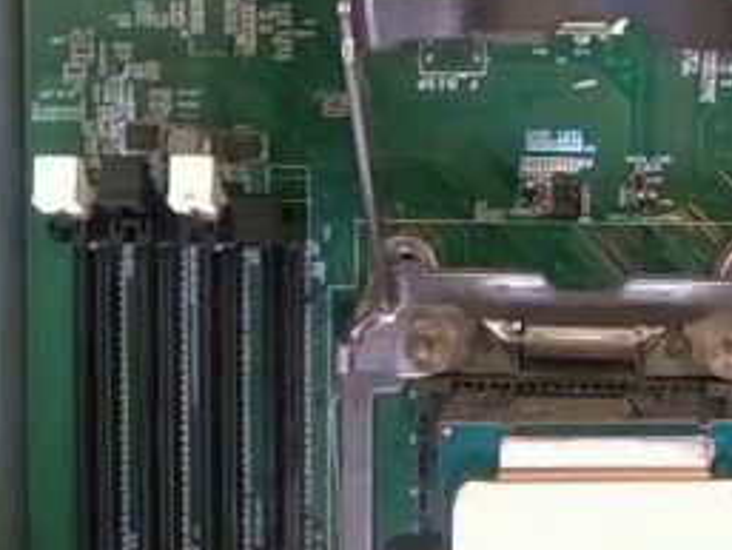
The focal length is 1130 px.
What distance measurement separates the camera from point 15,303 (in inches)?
7.45

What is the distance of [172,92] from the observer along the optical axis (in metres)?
0.186

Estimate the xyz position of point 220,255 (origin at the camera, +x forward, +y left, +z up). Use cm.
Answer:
(18.2, 2.2, 0.3)

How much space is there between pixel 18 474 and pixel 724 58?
5.23 inches

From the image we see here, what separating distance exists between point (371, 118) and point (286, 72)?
0.62 inches

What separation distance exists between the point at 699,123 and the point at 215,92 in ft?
0.255

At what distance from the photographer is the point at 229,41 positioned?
18.4cm

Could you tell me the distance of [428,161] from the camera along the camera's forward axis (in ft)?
0.590

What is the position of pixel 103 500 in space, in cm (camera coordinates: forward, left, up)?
(18.8, 4.2, -3.6)

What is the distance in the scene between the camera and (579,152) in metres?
0.176

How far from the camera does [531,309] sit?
17.5cm

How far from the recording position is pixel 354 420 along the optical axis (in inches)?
7.15

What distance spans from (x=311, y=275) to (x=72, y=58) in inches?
2.07

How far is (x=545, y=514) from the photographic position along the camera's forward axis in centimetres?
14.2

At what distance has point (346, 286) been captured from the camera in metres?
0.183

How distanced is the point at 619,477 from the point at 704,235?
0.049 m

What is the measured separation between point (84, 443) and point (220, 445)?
0.072 ft

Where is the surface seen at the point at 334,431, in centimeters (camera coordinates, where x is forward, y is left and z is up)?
(18.4, 0.5, -2.5)
